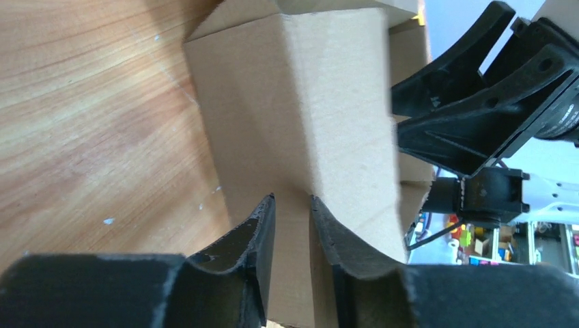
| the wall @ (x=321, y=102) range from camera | 0.140 meters. |
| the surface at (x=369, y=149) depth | 0.168 meters. |
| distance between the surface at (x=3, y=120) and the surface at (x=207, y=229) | 0.100 meters. |
